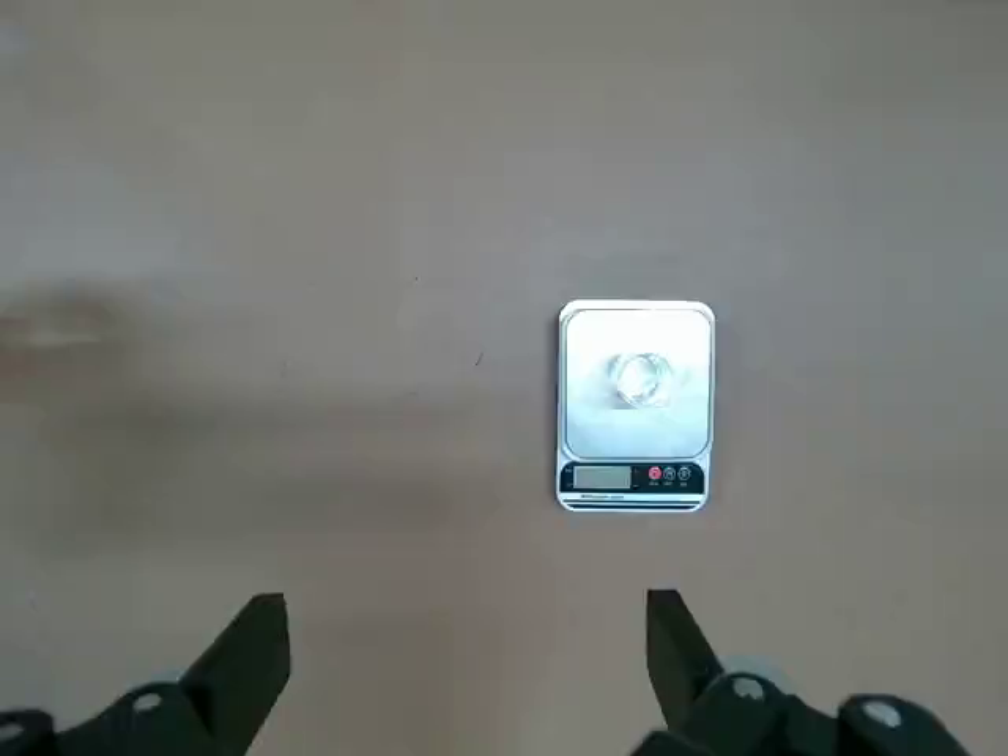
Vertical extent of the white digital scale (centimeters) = 3
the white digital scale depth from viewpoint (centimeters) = 56
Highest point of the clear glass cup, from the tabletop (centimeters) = 3
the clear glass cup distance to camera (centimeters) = 56
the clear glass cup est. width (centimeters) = 6
